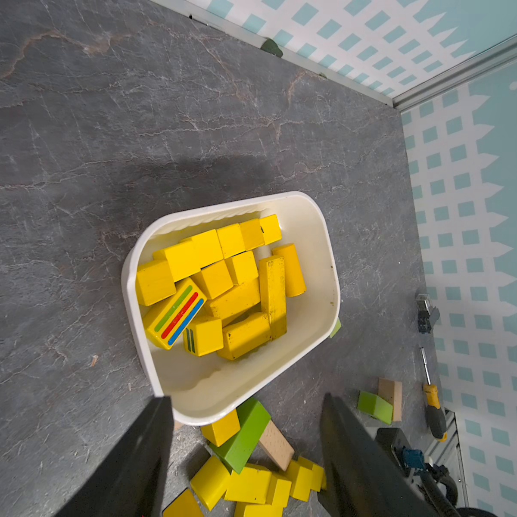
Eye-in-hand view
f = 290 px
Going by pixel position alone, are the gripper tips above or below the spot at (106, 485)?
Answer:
above
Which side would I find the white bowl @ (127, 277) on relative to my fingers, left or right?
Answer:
left
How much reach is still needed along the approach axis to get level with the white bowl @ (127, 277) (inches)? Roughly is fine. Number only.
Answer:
5
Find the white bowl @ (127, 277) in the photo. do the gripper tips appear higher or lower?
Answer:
lower
